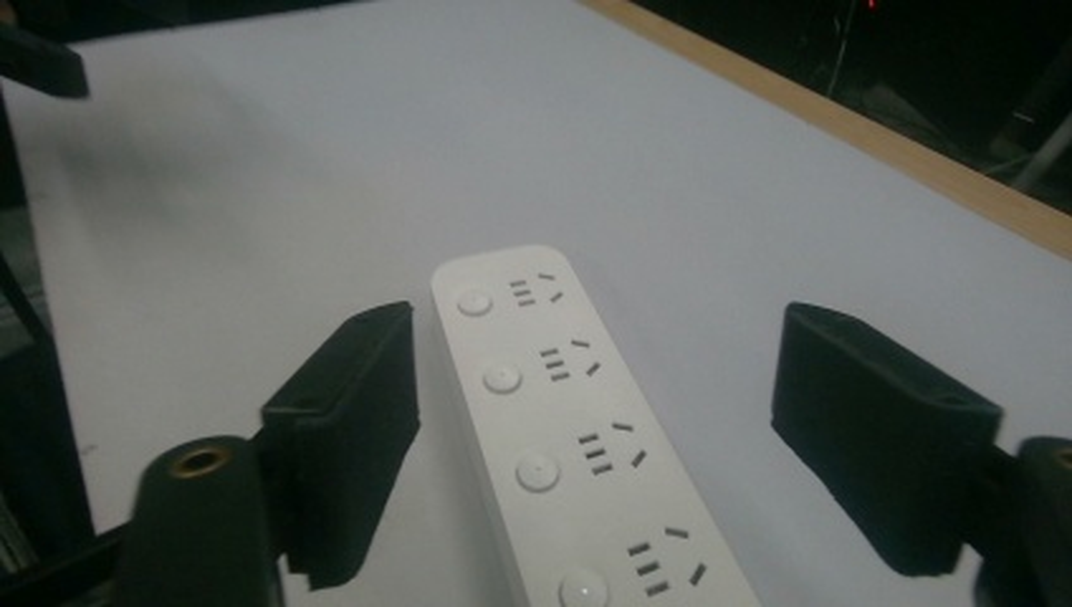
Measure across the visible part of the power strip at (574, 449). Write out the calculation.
Real size: about 7.0 cm
Endpoints: (485, 498), (649, 408)
Size in the image = sqrt((649 - 485)^2 + (498 - 408)^2) = 187 px
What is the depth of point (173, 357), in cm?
25.1
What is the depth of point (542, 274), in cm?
26.0
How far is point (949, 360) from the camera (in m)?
0.283
